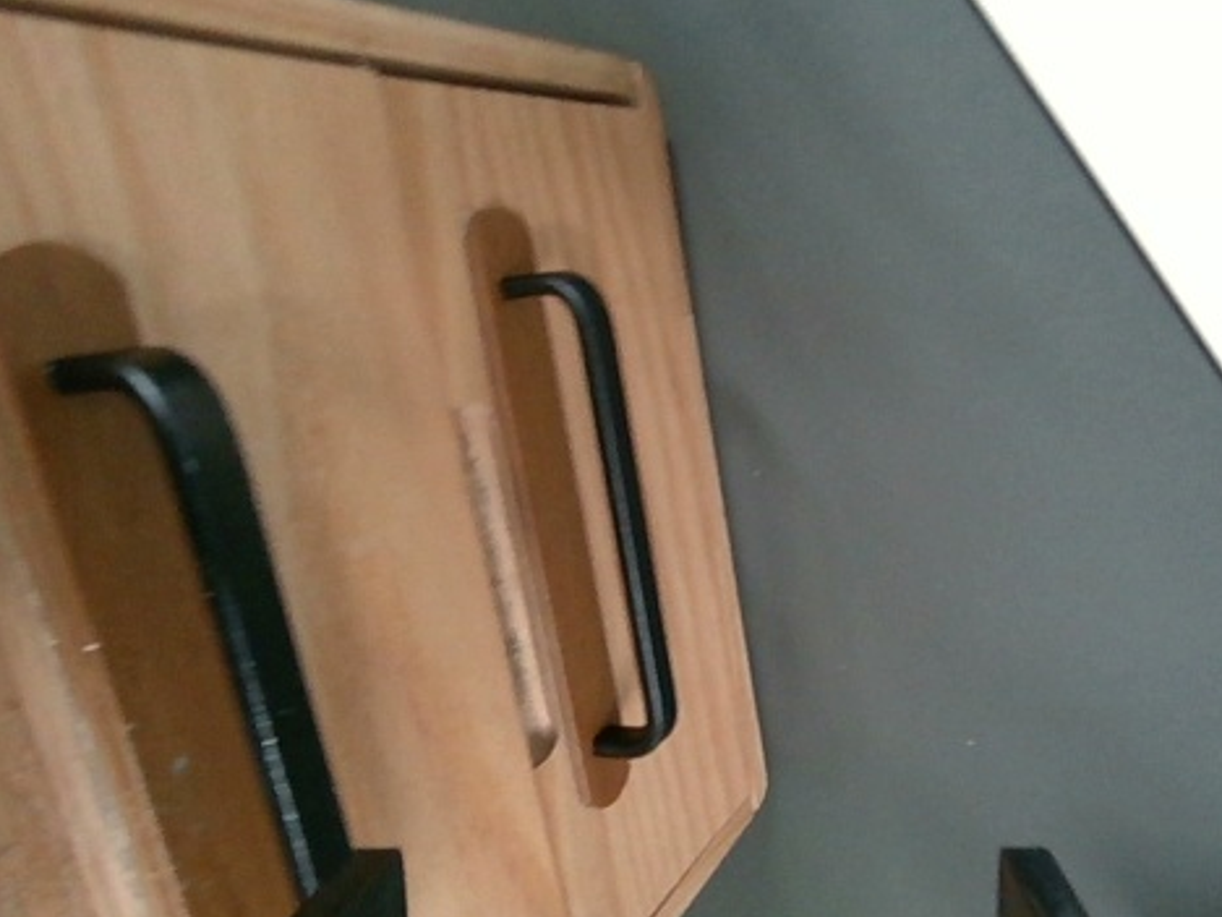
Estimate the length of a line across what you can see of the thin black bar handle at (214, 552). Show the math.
Real size ≈ 9.9 cm
Edge pixels: (117, 352), (338, 805)
Size in the image = √((338 − 117)² + (805 − 352)²) = 504 px
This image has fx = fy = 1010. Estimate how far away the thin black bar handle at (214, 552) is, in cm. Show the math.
Distance = focal length × real size ÷ size in the image = 1010 × 9.9 ÷ 504 = 19.8 cm
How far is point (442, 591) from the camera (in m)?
0.29
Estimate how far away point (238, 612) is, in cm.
19.1
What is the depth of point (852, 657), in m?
0.47
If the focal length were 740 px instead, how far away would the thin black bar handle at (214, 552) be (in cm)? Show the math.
Distance = focal length × real size ÷ size in the image = 740 × 9.9 ÷ 504 = 14.5 cm
